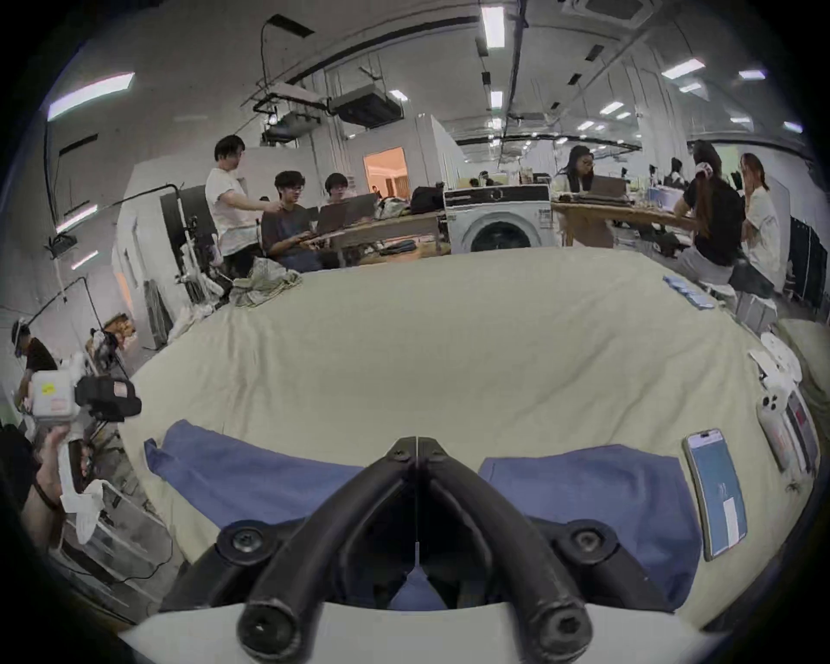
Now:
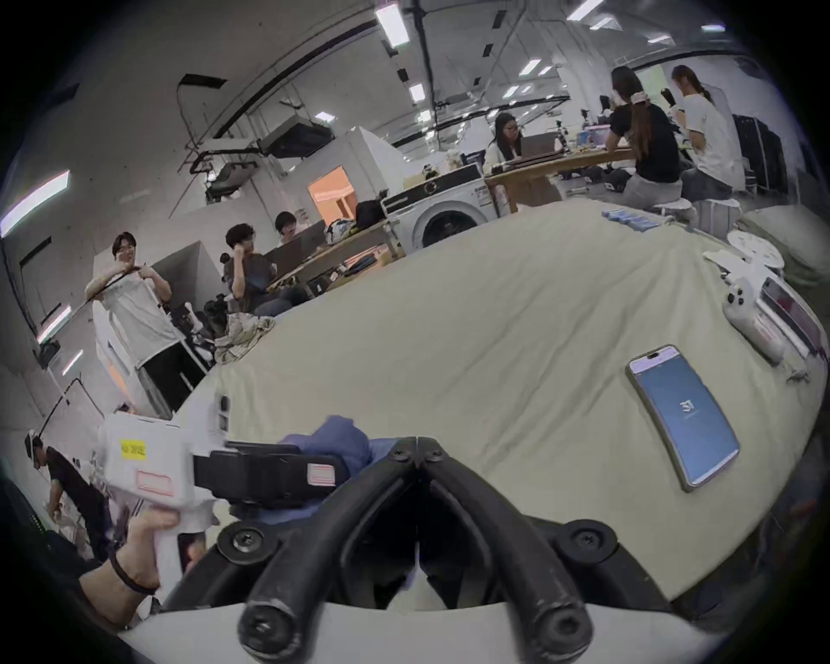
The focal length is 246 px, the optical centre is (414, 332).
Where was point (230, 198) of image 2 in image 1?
[284, 146]
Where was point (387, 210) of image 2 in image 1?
[446, 203]
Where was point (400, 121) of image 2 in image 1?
[470, 121]
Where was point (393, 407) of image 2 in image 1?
[445, 419]
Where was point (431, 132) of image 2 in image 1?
[496, 141]
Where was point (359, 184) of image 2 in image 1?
[415, 170]
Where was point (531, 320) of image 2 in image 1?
[600, 366]
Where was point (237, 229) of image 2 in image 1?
[289, 175]
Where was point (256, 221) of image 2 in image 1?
[308, 174]
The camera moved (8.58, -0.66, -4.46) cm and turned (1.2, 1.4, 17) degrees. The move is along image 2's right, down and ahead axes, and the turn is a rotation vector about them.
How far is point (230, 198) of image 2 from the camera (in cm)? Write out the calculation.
In image 1: (284, 146)
Lens distortion: too large to triangulate
Depth ≈ 442.3 cm
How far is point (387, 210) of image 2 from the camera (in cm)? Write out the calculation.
In image 1: (446, 203)
Lens distortion: too large to triangulate
Depth ≈ 128.8 cm
